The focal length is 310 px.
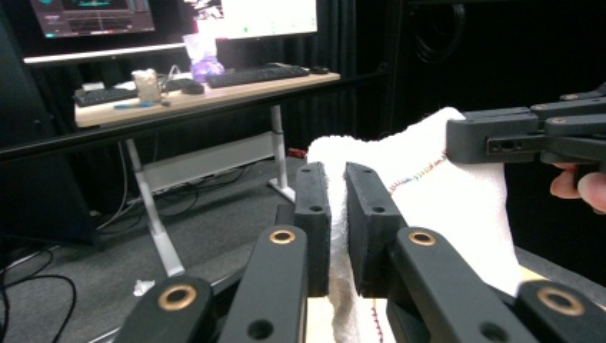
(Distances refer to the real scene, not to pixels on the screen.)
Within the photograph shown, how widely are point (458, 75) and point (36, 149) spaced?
1408 millimetres

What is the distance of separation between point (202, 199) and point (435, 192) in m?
1.875

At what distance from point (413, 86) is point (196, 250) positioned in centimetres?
129.3

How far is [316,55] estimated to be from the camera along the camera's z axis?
2.206m

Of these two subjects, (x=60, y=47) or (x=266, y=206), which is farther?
(x=266, y=206)

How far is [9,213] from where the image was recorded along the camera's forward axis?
4.584ft

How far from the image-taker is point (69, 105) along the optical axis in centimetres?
153.5

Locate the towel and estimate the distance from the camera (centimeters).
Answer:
(442, 193), 17.9 centimeters

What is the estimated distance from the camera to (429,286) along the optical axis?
0.178 ft

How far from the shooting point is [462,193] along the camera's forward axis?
0.603 feet

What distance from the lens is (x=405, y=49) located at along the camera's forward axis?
1.323 metres

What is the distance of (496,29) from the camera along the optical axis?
1.077 meters

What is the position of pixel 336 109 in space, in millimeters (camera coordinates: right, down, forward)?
(271, -514, 2548)

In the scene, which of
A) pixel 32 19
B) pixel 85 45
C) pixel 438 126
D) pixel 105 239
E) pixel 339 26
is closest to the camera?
pixel 438 126

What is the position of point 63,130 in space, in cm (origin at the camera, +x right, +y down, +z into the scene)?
(-122.7, -21.1, 157.4)

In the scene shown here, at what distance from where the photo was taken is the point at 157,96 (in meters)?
1.063

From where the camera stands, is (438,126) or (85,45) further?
(85,45)

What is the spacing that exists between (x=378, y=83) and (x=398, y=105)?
0.158 metres
